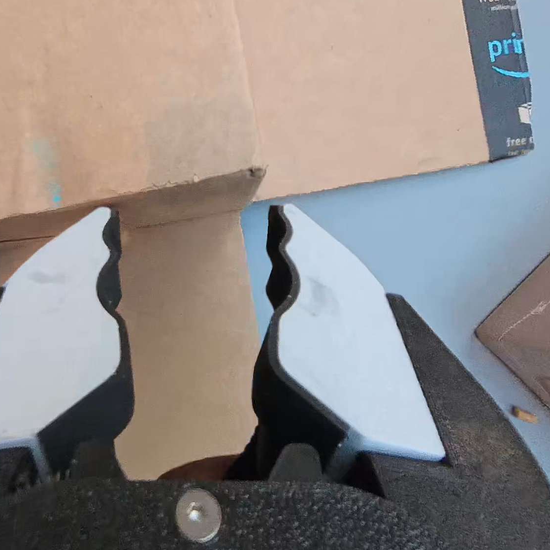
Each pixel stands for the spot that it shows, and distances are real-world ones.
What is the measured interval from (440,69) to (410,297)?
0.152 meters

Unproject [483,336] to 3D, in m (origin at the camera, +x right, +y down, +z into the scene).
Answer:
(0.135, 0.038, 0.307)

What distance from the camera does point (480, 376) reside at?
320mm

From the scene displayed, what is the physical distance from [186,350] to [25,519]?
0.221 meters

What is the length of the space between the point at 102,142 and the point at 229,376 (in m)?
0.188

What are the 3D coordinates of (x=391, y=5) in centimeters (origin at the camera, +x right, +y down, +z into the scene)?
(7.0, -17.0, 25.3)

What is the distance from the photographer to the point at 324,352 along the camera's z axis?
0.082 meters

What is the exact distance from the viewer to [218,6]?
12.9 cm

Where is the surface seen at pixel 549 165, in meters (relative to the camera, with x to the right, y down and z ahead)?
(0.184, -0.079, 0.313)

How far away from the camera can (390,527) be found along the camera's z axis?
56mm

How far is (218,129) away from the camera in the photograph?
0.132 meters

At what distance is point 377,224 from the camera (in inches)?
11.54

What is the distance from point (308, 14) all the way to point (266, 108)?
6.3 centimetres

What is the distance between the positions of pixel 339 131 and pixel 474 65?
0.102 meters

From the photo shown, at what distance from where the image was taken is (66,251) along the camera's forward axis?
0.307 feet

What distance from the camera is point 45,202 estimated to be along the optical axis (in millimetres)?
122

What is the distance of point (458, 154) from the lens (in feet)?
0.929
